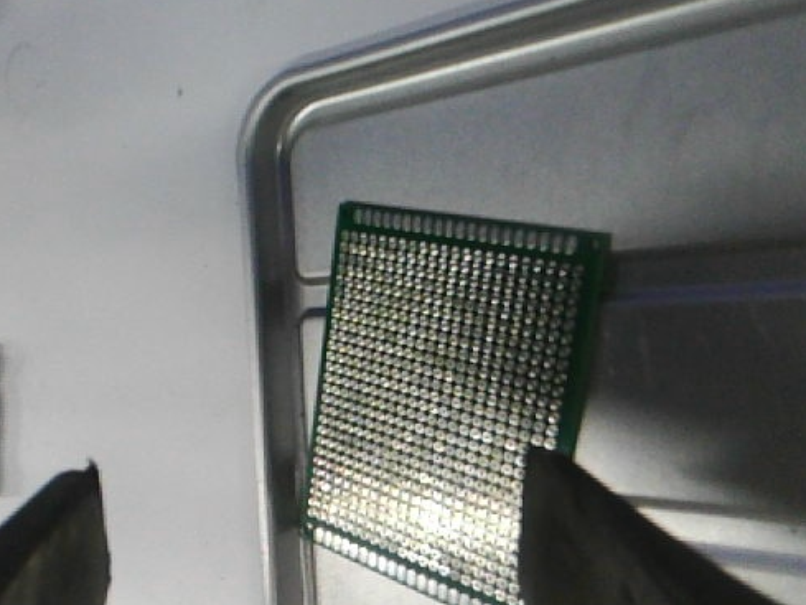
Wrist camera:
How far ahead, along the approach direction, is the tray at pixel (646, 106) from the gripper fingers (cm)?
Approx. 4.8cm
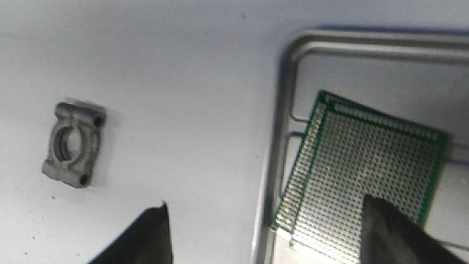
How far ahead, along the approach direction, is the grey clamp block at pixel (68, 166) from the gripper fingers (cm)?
Approx. 17.9cm
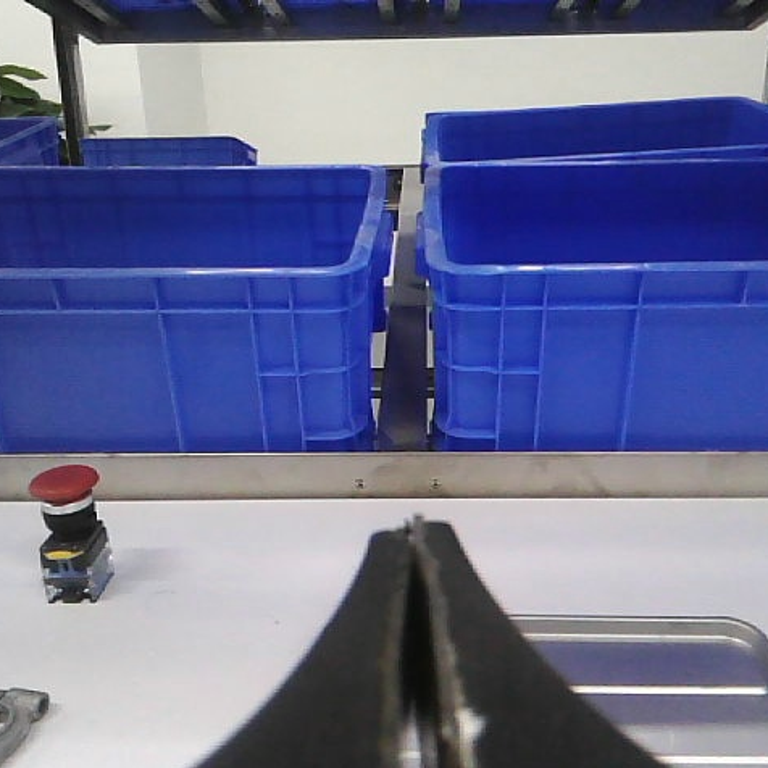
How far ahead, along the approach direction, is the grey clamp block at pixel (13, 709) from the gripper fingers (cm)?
Approx. 20.0cm
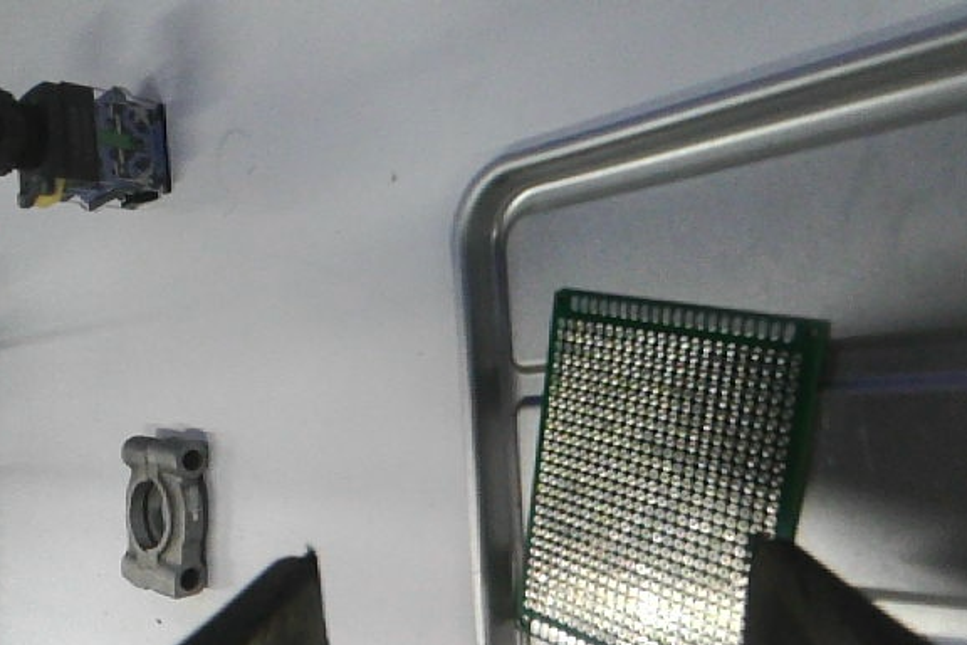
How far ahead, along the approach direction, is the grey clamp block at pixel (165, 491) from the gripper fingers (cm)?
Approx. 15.2cm
